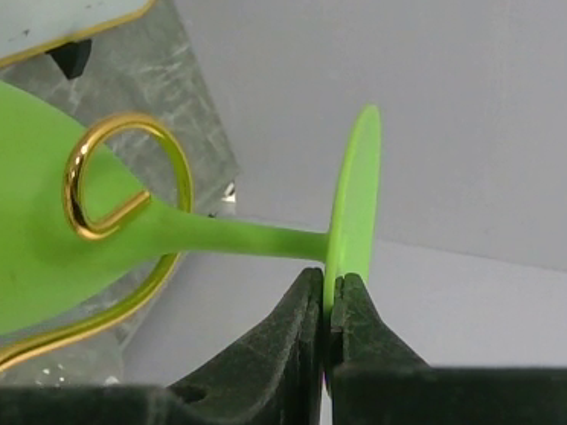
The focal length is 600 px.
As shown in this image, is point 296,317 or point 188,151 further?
point 188,151

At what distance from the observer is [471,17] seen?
428mm

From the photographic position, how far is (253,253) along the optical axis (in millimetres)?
156

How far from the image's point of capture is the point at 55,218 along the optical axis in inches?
6.05

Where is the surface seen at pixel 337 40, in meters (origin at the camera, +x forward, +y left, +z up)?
(0.499, -0.046, 0.144)

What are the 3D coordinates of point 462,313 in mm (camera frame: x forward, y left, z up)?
(547, -168, -94)

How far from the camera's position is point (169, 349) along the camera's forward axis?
1.960ft

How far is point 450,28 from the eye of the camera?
0.442 meters

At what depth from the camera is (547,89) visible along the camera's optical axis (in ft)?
1.435

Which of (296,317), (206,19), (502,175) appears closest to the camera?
(296,317)

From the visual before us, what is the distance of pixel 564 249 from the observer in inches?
20.89

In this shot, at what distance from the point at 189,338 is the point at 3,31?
13.20 inches

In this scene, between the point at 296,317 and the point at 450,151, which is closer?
the point at 296,317

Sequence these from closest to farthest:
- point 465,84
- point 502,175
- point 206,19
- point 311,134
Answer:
point 465,84, point 502,175, point 206,19, point 311,134

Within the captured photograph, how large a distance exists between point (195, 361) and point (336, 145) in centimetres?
24.5

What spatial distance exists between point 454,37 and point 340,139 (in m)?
0.162

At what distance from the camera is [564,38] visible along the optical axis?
1.329 ft

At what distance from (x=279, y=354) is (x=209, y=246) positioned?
0.066m

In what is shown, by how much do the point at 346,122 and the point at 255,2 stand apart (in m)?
0.133

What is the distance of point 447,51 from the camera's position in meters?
0.457

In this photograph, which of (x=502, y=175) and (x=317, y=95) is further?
(x=317, y=95)

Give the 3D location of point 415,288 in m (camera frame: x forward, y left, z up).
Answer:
(0.579, -0.130, -0.075)

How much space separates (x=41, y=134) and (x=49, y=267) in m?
0.034
